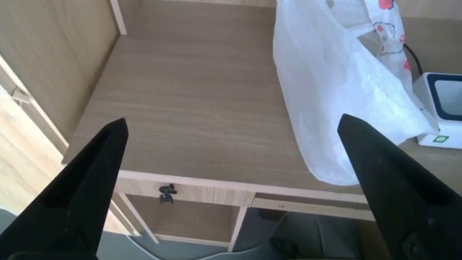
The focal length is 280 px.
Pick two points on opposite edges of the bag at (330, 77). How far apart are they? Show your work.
True size ≈ 19.1 cm
Opposite edges: (284, 93), (404, 54)
Size in the image = √((404 - 284)² + (93 - 54)²) = 126 px
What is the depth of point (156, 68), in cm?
54.0
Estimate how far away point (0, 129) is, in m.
0.447
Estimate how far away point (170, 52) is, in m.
0.566
